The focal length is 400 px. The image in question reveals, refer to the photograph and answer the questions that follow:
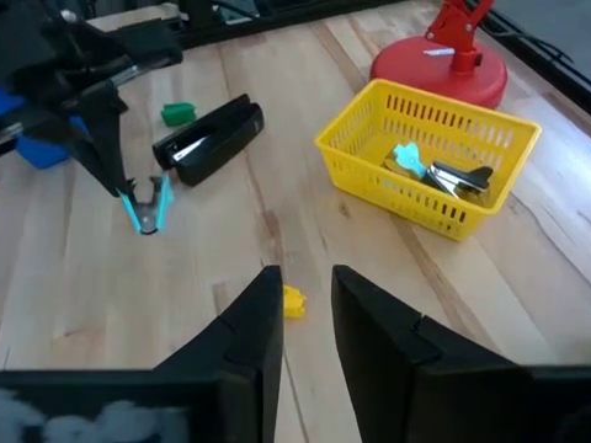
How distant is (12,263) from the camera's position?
355 millimetres

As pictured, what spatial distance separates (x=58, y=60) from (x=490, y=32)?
0.510 m

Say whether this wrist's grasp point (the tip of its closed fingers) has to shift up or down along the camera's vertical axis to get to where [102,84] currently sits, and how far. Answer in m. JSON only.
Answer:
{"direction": "up", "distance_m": 0.119}

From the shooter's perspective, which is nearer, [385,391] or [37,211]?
[385,391]

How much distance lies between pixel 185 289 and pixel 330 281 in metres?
0.118

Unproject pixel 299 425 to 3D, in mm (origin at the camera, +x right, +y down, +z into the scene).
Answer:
(2, 130, 256)

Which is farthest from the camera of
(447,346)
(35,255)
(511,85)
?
(511,85)

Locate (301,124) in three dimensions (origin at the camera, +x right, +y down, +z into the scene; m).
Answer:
(0.006, -0.107, 0.446)

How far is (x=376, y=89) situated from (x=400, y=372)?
1.205 feet

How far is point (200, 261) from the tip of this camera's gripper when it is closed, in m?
0.249

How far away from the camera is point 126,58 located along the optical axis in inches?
11.18

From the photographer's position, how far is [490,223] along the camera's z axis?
344mm

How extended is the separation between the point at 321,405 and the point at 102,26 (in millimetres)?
675

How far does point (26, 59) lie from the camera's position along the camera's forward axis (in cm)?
25.0

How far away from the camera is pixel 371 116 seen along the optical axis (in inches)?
15.90

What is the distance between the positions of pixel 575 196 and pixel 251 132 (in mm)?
306

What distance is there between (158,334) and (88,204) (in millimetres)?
173

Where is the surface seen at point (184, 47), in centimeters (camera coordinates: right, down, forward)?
(-16.2, -25.3, 57.4)

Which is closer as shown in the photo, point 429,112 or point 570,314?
point 570,314

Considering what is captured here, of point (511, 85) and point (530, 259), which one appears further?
point (511, 85)

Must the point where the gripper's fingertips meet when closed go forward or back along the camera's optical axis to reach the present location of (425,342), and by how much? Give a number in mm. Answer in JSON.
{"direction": "back", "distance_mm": 43}

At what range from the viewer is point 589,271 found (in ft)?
1.015

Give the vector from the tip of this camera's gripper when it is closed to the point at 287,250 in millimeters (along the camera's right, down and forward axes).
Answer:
(-13, 6, 232)

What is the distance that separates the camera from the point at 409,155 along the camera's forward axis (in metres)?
0.348

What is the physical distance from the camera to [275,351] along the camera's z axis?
0.079 metres

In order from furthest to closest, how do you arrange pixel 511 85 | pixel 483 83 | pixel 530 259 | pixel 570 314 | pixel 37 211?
1. pixel 511 85
2. pixel 483 83
3. pixel 37 211
4. pixel 530 259
5. pixel 570 314

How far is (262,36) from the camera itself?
58.3 cm
